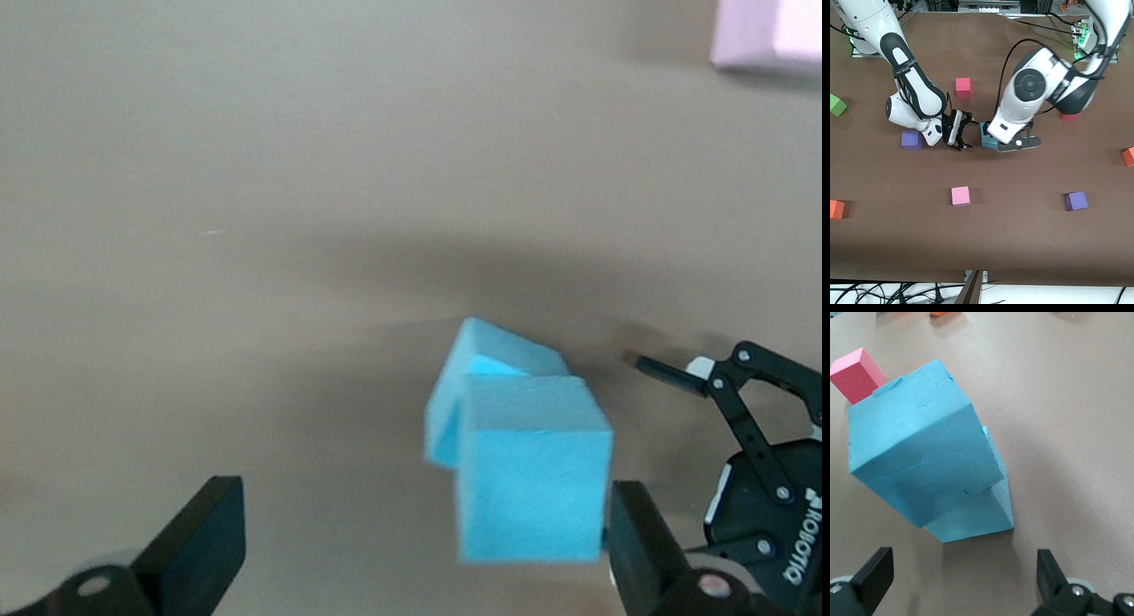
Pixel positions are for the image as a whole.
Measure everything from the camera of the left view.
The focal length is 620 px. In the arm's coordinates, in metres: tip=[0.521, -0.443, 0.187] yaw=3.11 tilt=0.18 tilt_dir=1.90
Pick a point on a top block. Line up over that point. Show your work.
Top block: pixel (533, 489)
Going straight down, the gripper lands at: (427, 281)
Offset right in the picture ≈ 0.040 m
Offset up in the picture ≈ -0.049 m
Picture right, in the arm's axes = (cos(yaw), sin(yaw)) = (cos(3.11), sin(3.11)) = (-1.000, 0.032)
Picture up, in the arm's axes = (-sin(yaw), cos(yaw)) = (-0.032, -1.000)
Move = offset right * picture right + offset up * picture up = 0.040 * (-1.000, 0.032) + (-0.049) * (-0.032, -1.000) = (-0.038, 0.050) m
Target = tip + move = (0.521, -0.443) + (-0.038, 0.050) = (0.483, -0.393) m
Distance to move = sqrt((-0.038)^2 + 0.050^2) = 0.063 m
Lined up already (within 0.02 m)? 0.063 >= 0.02, so no
